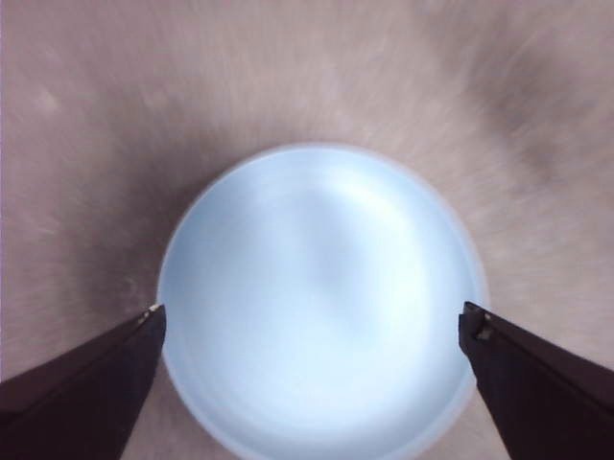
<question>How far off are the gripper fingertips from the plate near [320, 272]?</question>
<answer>It measures 16.0 cm.</answer>
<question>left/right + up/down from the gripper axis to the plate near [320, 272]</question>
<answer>Move the gripper 0.4 cm to the right and 5.7 cm down.</answer>
